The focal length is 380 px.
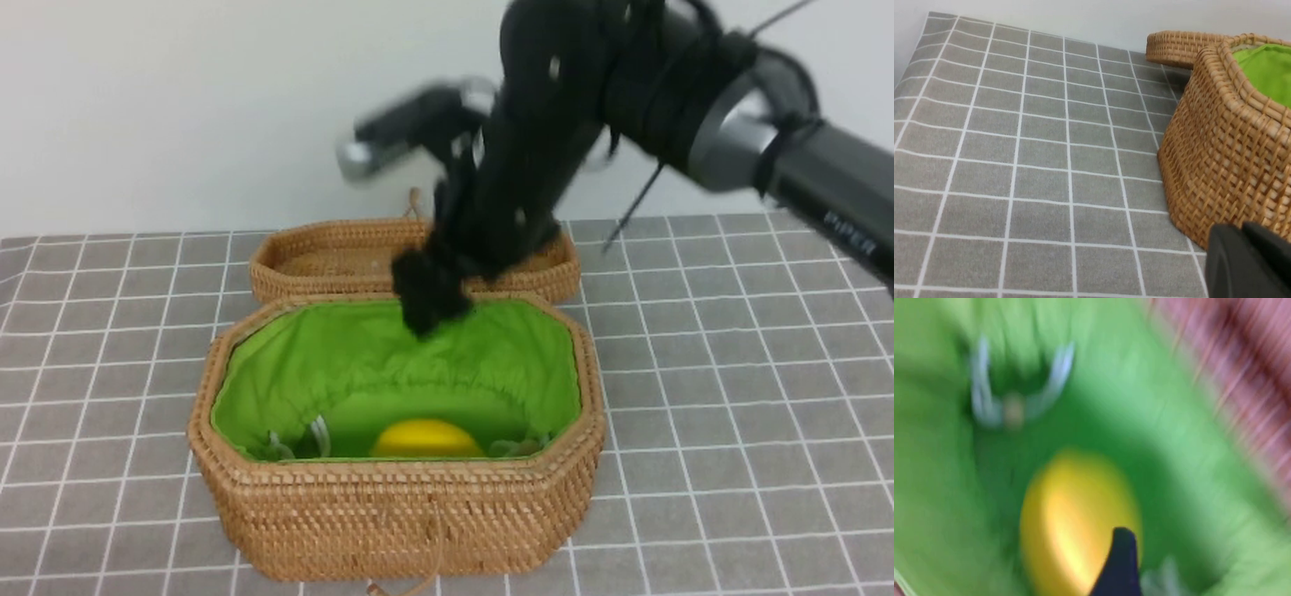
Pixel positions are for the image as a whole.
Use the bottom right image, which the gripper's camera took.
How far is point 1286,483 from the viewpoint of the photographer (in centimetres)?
25.9

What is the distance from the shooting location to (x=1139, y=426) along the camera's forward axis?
26.4 centimetres

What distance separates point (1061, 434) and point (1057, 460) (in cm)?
1.9

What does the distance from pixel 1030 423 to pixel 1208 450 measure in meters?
0.13

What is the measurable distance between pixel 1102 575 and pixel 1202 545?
195 millimetres

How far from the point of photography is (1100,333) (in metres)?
0.26

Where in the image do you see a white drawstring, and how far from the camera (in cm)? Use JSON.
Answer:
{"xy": [987, 412], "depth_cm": 26.9}

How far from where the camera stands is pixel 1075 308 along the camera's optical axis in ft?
0.86

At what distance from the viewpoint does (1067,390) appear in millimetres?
266

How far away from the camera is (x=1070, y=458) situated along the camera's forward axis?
0.27m

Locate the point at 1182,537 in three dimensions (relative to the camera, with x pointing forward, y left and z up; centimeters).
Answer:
(26.5, -6.4, -5.8)

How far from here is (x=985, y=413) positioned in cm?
26.9

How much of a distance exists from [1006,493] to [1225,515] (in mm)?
154

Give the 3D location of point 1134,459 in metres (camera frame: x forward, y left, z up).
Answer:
(0.265, -0.030, -0.003)

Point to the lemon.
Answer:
(1071, 515)

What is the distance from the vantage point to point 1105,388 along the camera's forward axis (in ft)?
0.87
